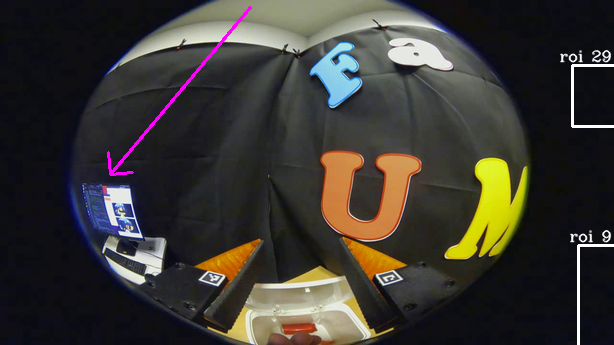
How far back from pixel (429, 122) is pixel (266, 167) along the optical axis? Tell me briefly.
0.415 m.
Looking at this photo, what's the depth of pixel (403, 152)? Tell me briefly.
Somewhere near 0.319 m.
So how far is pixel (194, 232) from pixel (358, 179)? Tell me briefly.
0.777 m or so.
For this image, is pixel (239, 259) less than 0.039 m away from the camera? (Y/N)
N
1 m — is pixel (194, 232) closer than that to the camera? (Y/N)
Y
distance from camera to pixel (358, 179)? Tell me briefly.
Around 0.409 m.
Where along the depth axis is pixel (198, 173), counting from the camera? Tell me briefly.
Around 0.542 m.
